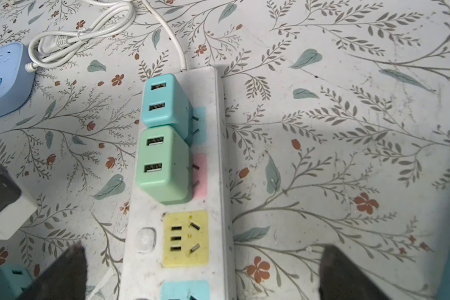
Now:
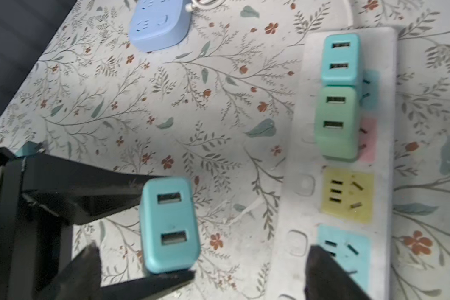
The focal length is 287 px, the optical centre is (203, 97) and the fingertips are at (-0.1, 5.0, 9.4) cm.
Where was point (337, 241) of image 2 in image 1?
[180, 296]
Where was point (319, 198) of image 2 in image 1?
[160, 251]
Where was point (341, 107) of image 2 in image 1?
[159, 147]
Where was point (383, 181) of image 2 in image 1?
[216, 214]
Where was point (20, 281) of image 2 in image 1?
out of view
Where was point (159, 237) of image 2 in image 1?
out of view
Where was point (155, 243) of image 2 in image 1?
out of view
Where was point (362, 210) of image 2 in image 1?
[201, 251]
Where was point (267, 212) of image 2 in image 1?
[118, 285]
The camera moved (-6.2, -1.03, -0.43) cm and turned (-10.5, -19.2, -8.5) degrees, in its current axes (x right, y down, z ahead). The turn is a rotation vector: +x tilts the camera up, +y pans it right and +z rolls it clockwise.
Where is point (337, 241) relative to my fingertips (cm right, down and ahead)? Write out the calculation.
Same point in image 1: (180, 296)
Lens distortion: small
Without the rotation = (180, 296) rotated by (10.5, 19.2, 8.5) degrees = (252, 230)
Parallax in x = 252 - 337 = -85 px
Pixels from centre = 252 - 203 = 49 px
Depth = (focal length * move right - pixels from centre * move ahead) / parallax = (287 * (-6.2) - 49 * (-0.43)) / (-85) = (-1779.4 - (-21.07)) / (-85) = -1758.33 / (-85) = 20.7 cm
Right of the camera ≈ 9.8 cm
Down from the camera ≈ 9.8 cm
Offset = (right, down, depth) - fingertips = (9.8, 9.8, 20.7) - (-0.1, 5.0, 9.4) = (9.9, 4.8, 11.3) cm
Between the fingers? no
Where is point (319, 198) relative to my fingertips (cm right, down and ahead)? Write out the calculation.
Same point in image 1: (160, 251)
Lens distortion: small
Without the rotation = (160, 251) rotated by (10.5, 19.2, 8.5) degrees = (240, 188)
Parallax in x = 240 - 319 = -79 px
Pixels from centre = 240 - 203 = 37 px
Depth = (focal length * move right - pixels from centre * move ahead) / parallax = (287 * (-6.2) - 37 * (-0.43)) / (-79) = (-1779.4 - (-15.91)) / (-79) = -1763.49 / (-79) = 22.3 cm
Right of the camera ≈ 9.1 cm
Down from the camera ≈ 7.4 cm
Offset = (right, down, depth) - fingertips = (9.1, 7.4, 22.3) - (-0.1, 5.0, 9.4) = (9.2, 2.4, 12.9) cm
Between the fingers? no
